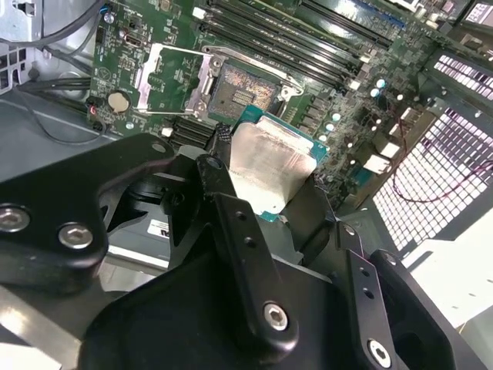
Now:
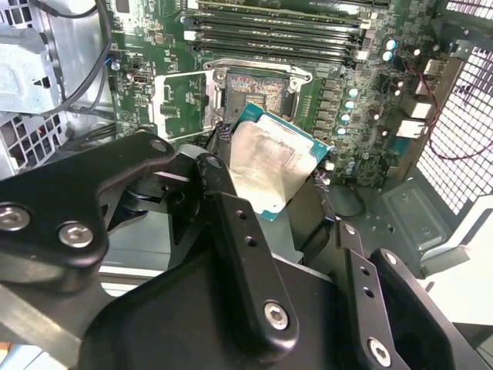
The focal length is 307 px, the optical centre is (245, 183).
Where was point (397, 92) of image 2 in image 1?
[373, 128]
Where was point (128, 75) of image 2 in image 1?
[120, 32]
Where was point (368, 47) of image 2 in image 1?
[360, 79]
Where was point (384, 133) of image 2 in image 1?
[352, 162]
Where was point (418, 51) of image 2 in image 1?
[401, 96]
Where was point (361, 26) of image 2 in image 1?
[361, 58]
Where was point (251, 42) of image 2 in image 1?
[256, 39]
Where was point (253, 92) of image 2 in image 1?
[244, 88]
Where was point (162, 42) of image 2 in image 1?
[166, 9]
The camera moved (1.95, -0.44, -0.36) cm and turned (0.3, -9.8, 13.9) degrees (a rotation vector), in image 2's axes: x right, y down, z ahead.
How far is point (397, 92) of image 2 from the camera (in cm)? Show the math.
In image 1: (373, 128)
Lens distortion: small
Corrected for the turn = (373, 128) rotated by (-0.3, 9.8, -13.9) degrees = (420, 86)
Parallax in x = 420 - 397 = 23 px
Pixels from centre = 420 - 245 = 175 px
Depth = (focal length × move right - pixels from centre × move ahead) / parallax = (307 × 1.95 - 175 × (-0.36)) / 23 = (598.65 - (-63)) / 23 = 661.65 / 23 = 28.8 cm
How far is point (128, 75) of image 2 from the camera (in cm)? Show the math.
In image 1: (120, 32)
Lens distortion: small
Corrected for the turn = (120, 32) rotated by (-0.3, 9.8, -13.9) degrees = (148, 69)
Parallax in x = 148 - 128 = 20 px
Pixels from centre = 148 - 245 = -97 px
Depth = (focal length × move right - pixels from centre × move ahead) / parallax = (307 × 1.95 - (-97) × (-0.36)) / 20 = (598.65 - 34.92) / 20 = 563.73 / 20 = 28.2 cm
